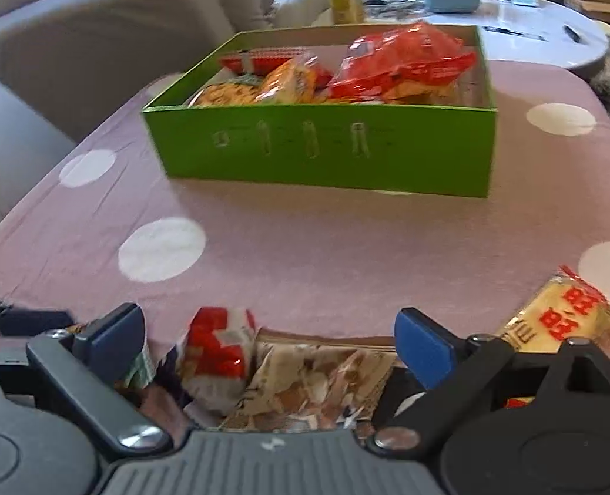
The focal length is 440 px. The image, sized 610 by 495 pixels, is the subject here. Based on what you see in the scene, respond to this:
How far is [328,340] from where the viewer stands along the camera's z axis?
229 mm

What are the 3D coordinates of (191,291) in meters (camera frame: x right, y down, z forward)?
(-0.071, 0.029, 0.270)

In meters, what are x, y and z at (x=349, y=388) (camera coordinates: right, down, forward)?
(0.020, 0.063, 0.187)

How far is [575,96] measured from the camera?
370 mm

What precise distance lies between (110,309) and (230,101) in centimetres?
20.4

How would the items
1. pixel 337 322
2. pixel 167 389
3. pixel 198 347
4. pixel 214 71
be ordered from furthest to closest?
pixel 214 71, pixel 337 322, pixel 167 389, pixel 198 347

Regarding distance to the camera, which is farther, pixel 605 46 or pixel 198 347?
pixel 605 46

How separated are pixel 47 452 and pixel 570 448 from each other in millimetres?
75

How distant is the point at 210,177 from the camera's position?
0.35 m

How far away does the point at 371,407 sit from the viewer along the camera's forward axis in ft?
0.59

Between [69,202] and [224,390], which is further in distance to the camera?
[69,202]

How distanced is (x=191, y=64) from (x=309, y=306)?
1.846ft

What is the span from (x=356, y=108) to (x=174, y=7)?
1.422 feet

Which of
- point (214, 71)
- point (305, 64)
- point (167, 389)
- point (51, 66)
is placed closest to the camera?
point (167, 389)

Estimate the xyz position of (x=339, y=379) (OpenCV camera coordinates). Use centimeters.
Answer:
(1.6, 5.9, 19.1)

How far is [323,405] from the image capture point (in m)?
0.18

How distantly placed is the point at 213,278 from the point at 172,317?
0.04m

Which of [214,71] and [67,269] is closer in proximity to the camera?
[67,269]

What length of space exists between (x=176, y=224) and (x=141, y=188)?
76 millimetres

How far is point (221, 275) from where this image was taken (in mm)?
277

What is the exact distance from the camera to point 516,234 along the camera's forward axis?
0.26 metres

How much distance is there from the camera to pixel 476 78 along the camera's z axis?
13.30 inches

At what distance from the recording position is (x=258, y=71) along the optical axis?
39.8 centimetres
